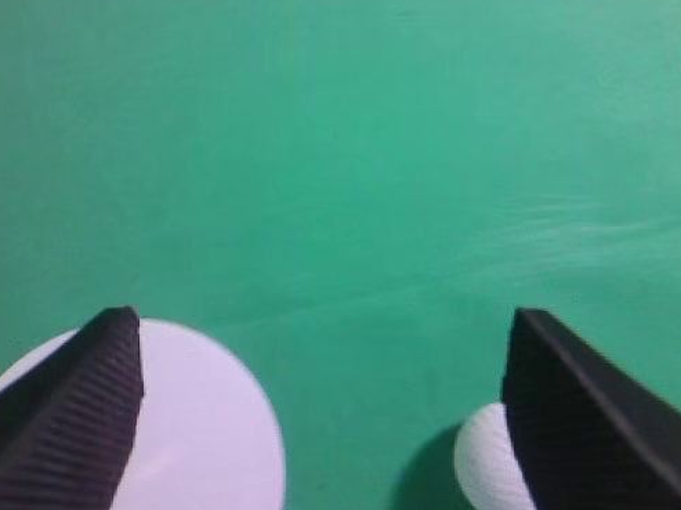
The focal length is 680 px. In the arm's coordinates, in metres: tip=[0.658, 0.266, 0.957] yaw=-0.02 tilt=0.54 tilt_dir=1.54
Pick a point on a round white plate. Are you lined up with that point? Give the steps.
Round white plate: pixel (203, 474)
Spot straight below the gripper: (320, 327)
Gap right in the image ≈ -0.043 m
Gap up in the image ≈ -0.054 m
Image right, in the arm's axes = (cos(yaw), sin(yaw)) = (cos(-0.02), sin(-0.02)) = (1.000, -0.020)
Image up, in the arm's axes = (-sin(yaw), cos(yaw)) = (0.020, 1.000)
Move = gap right * image right + gap up * image up = -0.043 * (1.000, -0.020) + (-0.054) * (0.020, 1.000) = (-0.044, -0.053) m
Goal = tip + move = (0.658, 0.266) + (-0.044, -0.053) = (0.614, 0.213) m
Length of the move = sqrt((-0.044)^2 + (-0.053)^2) = 0.069 m
Lined up (within 0.02 m)? 0.069 >= 0.02, so no
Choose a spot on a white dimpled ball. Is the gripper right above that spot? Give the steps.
White dimpled ball: pixel (486, 467)
Spot straight below the gripper: (320, 327)
Gap right in the image ≈ 0.056 m
Gap up in the image ≈ -0.043 m
Image right, in the arm's axes = (cos(yaw), sin(yaw)) = (cos(-0.02), sin(-0.02)) = (1.000, -0.020)
Image up, in the arm's axes = (-sin(yaw), cos(yaw)) = (0.020, 1.000)
Move = gap right * image right + gap up * image up = 0.056 * (1.000, -0.020) + (-0.043) * (0.020, 1.000) = (0.055, -0.044) m
Goal = tip + move = (0.658, 0.266) + (0.055, -0.044) = (0.713, 0.222) m
Length of the move = sqrt(0.055^2 + (-0.044)^2) = 0.070 m
Lined up (within 0.02 m)? 0.070 >= 0.02, so no
